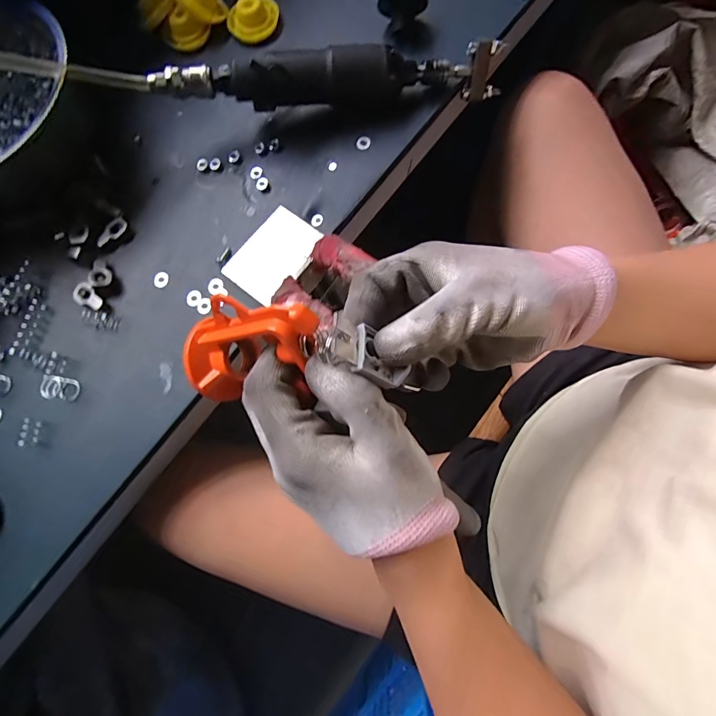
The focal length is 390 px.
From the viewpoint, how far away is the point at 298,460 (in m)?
0.18

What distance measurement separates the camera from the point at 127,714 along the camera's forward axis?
2.009 ft

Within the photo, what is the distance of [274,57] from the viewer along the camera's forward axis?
12.21 inches

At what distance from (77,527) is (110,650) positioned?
1.780ft

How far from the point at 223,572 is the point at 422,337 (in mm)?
299

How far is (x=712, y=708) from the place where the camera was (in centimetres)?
13.7

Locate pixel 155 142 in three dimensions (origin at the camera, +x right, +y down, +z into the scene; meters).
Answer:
(-0.189, -0.201, 0.368)

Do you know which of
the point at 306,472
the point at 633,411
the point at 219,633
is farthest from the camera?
the point at 219,633

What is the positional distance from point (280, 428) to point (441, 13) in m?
0.42

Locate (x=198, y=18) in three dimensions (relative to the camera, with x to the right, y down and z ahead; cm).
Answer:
(-15.2, -32.4, 37.6)

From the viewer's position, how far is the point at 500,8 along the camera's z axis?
14.97 inches

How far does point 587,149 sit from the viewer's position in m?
0.39

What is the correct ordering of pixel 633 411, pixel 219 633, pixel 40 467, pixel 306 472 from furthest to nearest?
pixel 219 633 > pixel 40 467 > pixel 633 411 > pixel 306 472

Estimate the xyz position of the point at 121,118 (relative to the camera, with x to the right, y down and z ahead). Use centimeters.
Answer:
(-22.5, -22.8, 37.5)

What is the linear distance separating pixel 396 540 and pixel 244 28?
0.46 meters

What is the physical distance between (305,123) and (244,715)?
0.96 metres

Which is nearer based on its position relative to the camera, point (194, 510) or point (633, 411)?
point (633, 411)

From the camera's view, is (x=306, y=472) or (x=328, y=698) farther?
(x=328, y=698)

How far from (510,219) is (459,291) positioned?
332 mm

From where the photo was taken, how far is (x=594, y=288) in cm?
20.6

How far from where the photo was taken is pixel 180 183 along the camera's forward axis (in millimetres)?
354

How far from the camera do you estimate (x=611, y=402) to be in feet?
0.92

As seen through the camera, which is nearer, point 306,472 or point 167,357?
point 306,472
